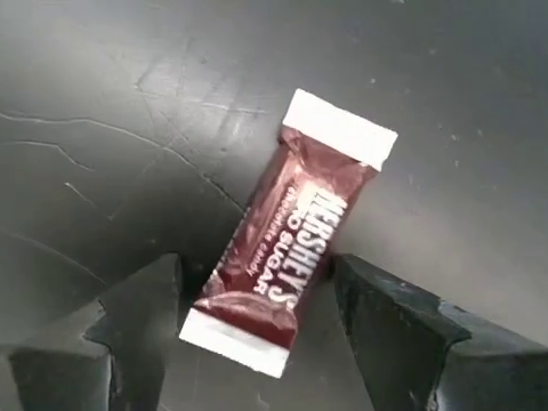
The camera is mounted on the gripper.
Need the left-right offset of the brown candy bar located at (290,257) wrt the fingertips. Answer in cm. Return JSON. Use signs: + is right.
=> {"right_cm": 0.8}
